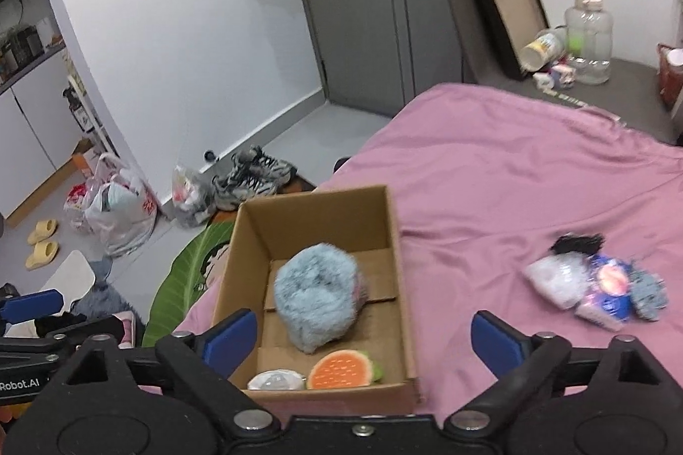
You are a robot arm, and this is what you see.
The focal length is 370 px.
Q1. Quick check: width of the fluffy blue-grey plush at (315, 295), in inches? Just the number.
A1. 3.4

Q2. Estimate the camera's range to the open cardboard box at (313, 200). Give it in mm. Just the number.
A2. 379

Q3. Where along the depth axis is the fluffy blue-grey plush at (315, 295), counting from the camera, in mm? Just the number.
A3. 330

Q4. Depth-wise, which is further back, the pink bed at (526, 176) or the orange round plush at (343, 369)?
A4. pink bed

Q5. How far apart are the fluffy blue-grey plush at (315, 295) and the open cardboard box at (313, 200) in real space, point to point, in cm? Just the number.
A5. 10.1

